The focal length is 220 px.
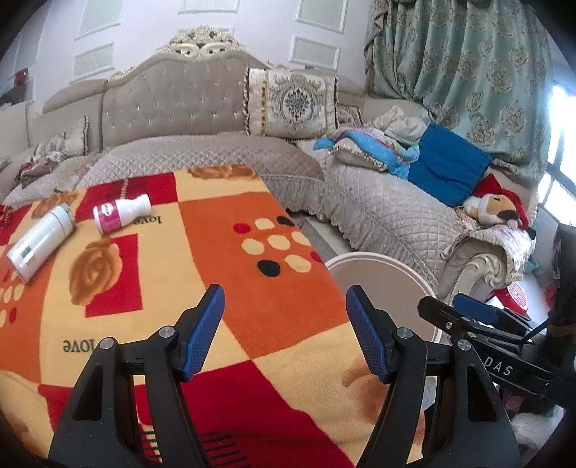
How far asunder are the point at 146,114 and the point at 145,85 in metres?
0.222

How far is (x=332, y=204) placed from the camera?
3.933 feet

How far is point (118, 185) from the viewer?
1.429 ft

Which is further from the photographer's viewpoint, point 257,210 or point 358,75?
point 358,75

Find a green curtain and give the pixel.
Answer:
[468, 72]

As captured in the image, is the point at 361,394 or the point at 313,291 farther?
the point at 313,291

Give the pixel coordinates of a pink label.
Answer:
(110,217)

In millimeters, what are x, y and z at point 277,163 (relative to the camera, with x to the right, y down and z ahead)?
(-39, -373, 1116)

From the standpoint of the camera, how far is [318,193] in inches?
49.46

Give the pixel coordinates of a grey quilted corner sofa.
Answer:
(216, 155)

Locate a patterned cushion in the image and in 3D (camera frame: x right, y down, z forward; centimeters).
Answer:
[292,103], at (4.9, -90.1, 132.3)

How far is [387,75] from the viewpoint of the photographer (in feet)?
4.631

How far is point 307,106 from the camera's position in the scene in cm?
136.7

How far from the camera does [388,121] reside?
1159 millimetres

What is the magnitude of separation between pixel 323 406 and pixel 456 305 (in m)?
0.168

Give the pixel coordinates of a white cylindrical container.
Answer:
(40, 241)

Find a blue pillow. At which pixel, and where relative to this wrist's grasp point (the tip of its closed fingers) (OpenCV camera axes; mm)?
(446,169), offset (831, -371, 748)

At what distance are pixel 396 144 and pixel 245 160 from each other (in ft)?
2.667

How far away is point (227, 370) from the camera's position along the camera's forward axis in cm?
17.4

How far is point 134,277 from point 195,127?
1.400m

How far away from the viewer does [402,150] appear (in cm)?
102.9

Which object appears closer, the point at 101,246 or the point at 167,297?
the point at 167,297

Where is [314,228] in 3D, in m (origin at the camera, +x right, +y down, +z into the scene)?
(0.171, -0.037, 1.268)
